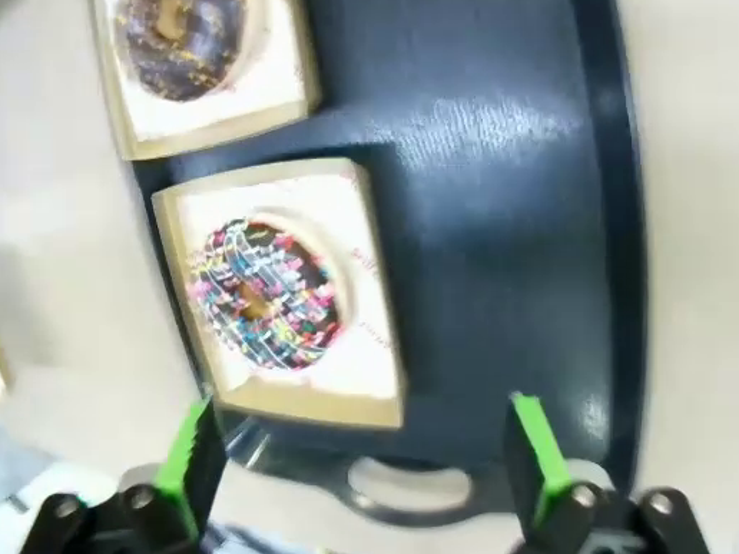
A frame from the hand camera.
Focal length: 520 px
1. What's the distance to the sprinkled donut near 267,295 from the camera position, in mm? No need to be exact. Leave out the unit.
268
2. What's farther from the viewpoint: the point at 457,232 or the point at 80,62?
point at 80,62
3. what is distance of the point at 401,151 to the camera
Measure in mm. No need to be exact. Leave out the unit.
250
4. Say whether the point at 172,169 is located less than 200 millimetres from the camera that shot this.
No
5. Which one is farther, camera-wise: the point at 145,172 or the point at 440,183?
point at 145,172
6. I'd like the distance from the camera to the point at 142,431. Measure in mm. No need to be exact. Leave out the unit.
454
7. Could you tell me how far apart the point at 401,151 and the sprinkled donut near 267,295 really are, in mm? No need to be exact. Leave out the unit.
101
